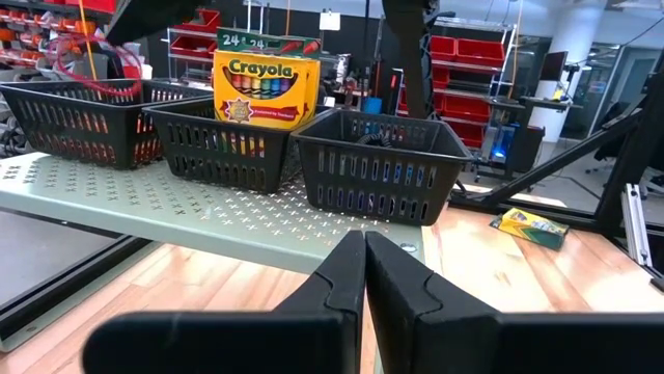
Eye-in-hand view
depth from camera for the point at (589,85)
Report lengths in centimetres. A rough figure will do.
approximately 369 centimetres

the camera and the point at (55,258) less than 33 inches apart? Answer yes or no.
yes

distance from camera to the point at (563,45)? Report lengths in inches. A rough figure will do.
approximately 149 inches

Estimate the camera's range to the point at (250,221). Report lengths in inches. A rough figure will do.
approximately 8 inches

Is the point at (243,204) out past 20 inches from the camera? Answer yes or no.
no

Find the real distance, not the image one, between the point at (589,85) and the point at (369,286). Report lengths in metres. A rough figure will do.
approximately 4.72 metres

